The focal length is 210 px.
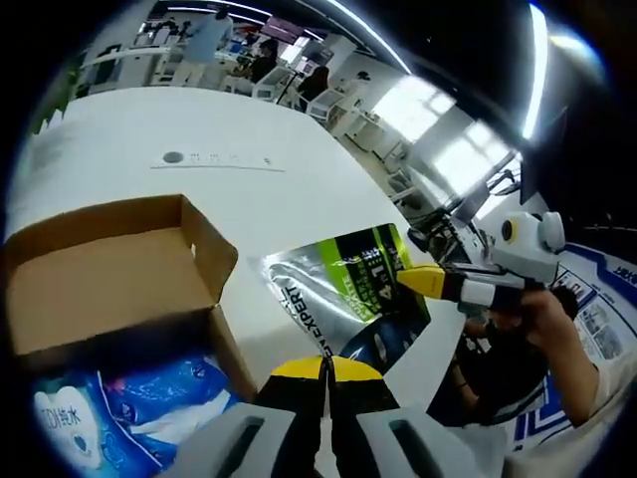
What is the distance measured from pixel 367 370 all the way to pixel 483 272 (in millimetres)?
181

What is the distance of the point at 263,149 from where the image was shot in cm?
44.3

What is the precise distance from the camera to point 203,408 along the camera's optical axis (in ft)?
0.322

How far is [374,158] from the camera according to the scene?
3951 millimetres

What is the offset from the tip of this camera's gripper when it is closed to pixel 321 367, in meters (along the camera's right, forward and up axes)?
(-0.001, -0.031, -0.003)

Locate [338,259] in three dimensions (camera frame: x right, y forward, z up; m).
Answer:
(0.009, 0.172, 0.000)

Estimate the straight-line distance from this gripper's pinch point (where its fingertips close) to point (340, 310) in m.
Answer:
0.035

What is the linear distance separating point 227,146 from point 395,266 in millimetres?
422

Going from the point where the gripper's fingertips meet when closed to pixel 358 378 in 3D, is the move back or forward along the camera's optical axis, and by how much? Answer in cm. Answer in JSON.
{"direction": "back", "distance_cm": 4.6}

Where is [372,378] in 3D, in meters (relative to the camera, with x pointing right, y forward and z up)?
(0.019, 0.078, -0.051)

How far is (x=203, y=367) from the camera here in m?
0.132

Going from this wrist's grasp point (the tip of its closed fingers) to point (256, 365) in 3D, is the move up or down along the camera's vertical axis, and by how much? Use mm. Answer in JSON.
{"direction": "down", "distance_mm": 61}

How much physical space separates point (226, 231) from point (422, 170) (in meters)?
4.223

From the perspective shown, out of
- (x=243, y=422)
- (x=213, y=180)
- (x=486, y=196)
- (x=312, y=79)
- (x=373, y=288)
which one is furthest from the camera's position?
(x=312, y=79)

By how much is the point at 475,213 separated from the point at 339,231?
808 millimetres

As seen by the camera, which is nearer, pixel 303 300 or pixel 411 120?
pixel 303 300

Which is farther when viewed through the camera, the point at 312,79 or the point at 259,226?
the point at 312,79

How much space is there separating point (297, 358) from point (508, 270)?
0.836ft

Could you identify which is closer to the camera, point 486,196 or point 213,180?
point 213,180

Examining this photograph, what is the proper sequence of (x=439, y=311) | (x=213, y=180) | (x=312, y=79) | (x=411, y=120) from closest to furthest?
1. (x=213, y=180)
2. (x=439, y=311)
3. (x=312, y=79)
4. (x=411, y=120)

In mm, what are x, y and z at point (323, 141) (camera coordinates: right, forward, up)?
(-18, 734, 461)

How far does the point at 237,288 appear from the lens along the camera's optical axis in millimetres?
230

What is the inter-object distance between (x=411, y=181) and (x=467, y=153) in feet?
7.820

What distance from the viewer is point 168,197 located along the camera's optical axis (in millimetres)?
178

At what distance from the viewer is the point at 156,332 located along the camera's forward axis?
98 mm

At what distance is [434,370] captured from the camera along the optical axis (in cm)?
34.2

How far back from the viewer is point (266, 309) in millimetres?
236
